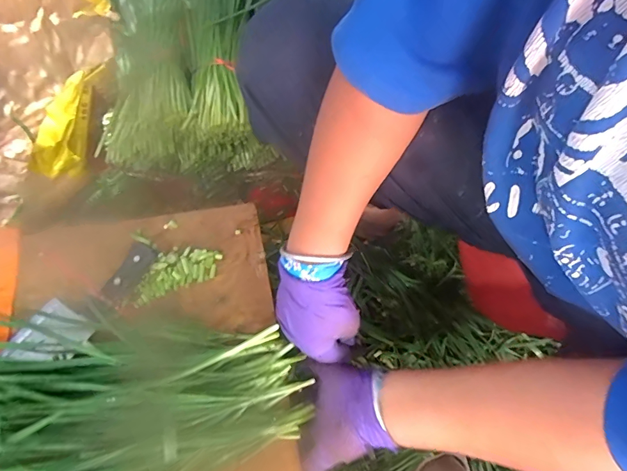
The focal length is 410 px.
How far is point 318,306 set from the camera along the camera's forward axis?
36.4 cm

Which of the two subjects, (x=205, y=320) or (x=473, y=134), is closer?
(x=473, y=134)

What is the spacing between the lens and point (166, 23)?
24.60 inches

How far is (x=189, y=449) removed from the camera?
1.285 ft

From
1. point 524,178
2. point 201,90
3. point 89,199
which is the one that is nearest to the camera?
point 524,178

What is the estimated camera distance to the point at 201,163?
706 mm

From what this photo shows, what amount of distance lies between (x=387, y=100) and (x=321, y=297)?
0.172 meters

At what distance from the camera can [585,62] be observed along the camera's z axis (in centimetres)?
20.5

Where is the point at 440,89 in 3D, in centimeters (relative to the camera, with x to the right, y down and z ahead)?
(9.3, -10.7, 30.0)

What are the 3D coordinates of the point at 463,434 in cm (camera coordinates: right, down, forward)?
(11.6, 15.4, 31.6)

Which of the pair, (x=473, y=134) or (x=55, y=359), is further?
(x=55, y=359)

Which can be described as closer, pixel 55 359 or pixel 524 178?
pixel 524 178

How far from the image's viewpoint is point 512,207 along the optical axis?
0.316 metres

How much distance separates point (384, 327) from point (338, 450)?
240mm

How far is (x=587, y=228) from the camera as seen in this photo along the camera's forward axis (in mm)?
240

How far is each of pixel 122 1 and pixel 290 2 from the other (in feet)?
1.343

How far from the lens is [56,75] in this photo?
863mm

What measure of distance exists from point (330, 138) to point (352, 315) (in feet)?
0.527

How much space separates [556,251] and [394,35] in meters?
0.174

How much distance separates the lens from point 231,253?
1.638ft

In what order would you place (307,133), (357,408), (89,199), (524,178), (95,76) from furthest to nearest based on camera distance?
(89,199) → (95,76) → (307,133) → (357,408) → (524,178)

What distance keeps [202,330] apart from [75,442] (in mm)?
153

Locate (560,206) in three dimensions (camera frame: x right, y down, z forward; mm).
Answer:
(142, -17, 235)
